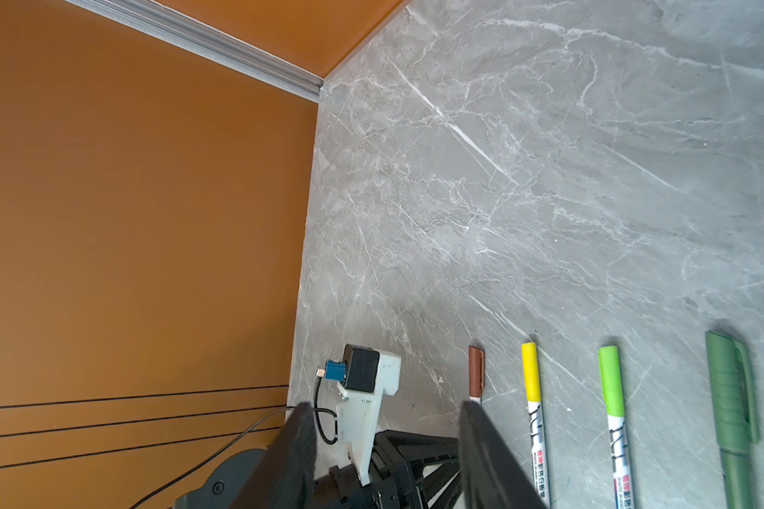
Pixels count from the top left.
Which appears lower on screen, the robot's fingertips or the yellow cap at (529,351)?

The robot's fingertips.

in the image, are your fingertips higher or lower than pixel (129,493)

Higher.

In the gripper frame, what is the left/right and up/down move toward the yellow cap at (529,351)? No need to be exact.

Right by 120 mm / down by 143 mm.

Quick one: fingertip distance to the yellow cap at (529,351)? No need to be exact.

243 mm.

